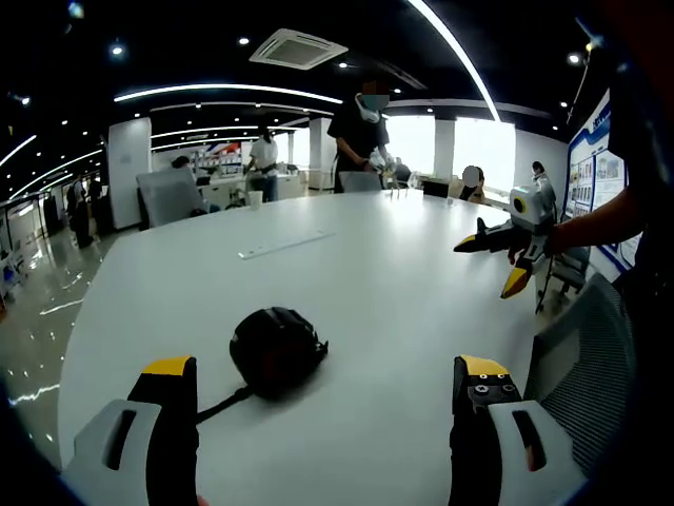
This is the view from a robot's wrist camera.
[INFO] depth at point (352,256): 526 millimeters.
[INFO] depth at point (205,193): 2617 millimeters.
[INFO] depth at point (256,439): 149 millimeters.
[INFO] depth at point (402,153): 5308 millimeters.
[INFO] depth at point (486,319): 301 millimeters.
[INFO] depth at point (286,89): 3452 millimeters.
